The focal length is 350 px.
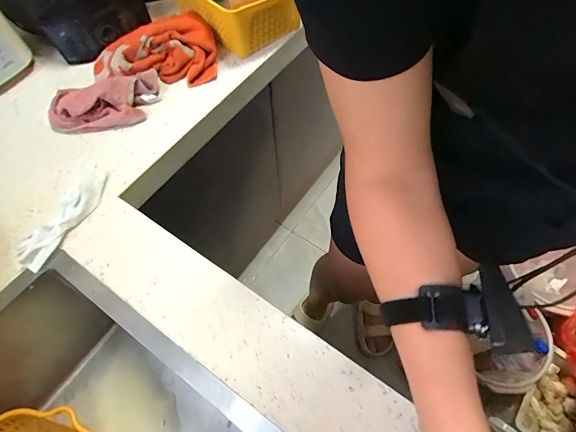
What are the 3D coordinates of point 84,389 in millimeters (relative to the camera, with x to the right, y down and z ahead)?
(-323, 275, 558)

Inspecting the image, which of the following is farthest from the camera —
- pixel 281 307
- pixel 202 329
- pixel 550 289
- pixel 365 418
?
pixel 281 307

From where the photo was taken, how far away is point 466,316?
0.932 feet

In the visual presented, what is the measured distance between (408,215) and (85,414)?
1.877 ft

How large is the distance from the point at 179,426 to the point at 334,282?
390 millimetres

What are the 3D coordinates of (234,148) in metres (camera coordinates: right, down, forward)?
(-0.118, -0.148, 0.770)

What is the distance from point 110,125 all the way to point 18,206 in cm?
17.5

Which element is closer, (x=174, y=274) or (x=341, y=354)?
(x=341, y=354)

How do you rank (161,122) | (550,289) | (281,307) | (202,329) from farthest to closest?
(281,307)
(550,289)
(161,122)
(202,329)

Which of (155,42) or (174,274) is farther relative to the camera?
(155,42)

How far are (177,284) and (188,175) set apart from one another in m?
0.306

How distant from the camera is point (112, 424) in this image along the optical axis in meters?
0.537

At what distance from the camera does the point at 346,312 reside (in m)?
1.173

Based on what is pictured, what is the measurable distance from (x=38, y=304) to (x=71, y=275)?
0.134 meters

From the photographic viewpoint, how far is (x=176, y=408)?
0.548 metres

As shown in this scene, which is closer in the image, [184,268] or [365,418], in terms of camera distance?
[365,418]

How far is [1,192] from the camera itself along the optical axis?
501 mm

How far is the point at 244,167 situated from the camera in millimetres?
858

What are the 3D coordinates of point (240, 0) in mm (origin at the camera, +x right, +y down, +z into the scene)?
(-80, -364, 591)

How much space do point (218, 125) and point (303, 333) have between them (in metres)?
0.389

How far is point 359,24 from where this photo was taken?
0.295m

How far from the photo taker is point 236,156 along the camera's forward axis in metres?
0.800

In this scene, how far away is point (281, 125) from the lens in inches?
35.52
